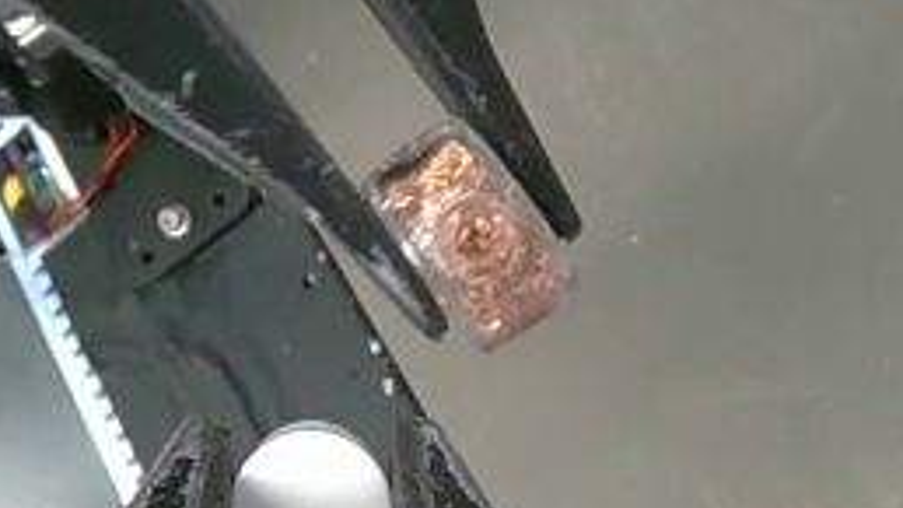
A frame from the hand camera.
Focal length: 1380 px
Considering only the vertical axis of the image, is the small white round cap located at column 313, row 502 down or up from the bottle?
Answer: down
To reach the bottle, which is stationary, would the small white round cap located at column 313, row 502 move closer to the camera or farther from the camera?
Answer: farther
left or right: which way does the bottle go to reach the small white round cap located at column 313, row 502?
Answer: left
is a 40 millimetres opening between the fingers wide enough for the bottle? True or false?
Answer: true
